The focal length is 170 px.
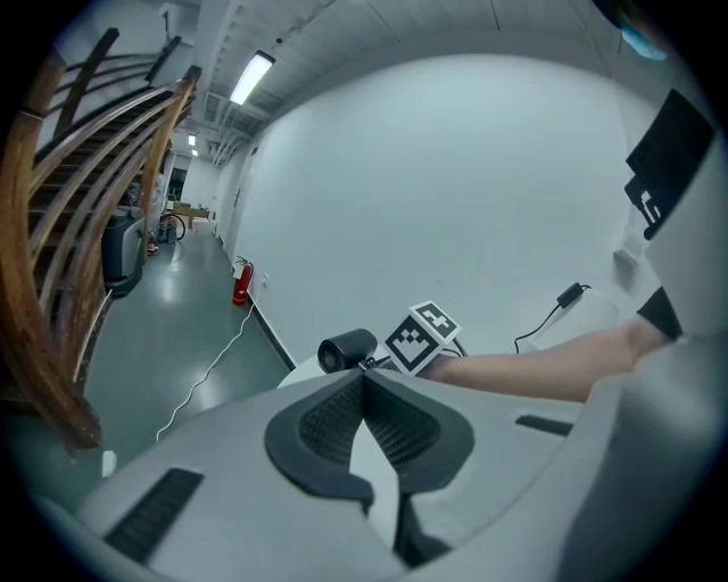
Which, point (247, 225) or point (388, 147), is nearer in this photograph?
point (388, 147)

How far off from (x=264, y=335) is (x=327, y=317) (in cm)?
82.7

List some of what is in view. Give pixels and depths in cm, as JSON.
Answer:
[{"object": "dryer", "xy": [347, 350], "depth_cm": 29.2}]

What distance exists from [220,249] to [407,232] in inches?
137.69

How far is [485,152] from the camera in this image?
16.54 inches

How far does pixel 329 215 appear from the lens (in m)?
0.865

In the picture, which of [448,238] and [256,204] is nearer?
[448,238]

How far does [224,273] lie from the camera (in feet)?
6.385

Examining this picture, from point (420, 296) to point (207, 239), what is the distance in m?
4.334

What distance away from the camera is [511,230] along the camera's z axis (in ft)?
1.316

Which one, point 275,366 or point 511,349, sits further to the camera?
point 275,366

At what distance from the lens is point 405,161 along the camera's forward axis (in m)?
0.603

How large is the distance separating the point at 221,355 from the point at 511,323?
1.589 m

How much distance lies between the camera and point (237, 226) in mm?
2088

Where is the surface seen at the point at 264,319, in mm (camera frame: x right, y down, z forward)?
(-848, 261, 1345)

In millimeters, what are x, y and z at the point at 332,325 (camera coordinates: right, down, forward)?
(-152, 180, 835)

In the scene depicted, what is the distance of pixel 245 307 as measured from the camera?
1531 millimetres

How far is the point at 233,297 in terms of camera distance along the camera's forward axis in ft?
4.851
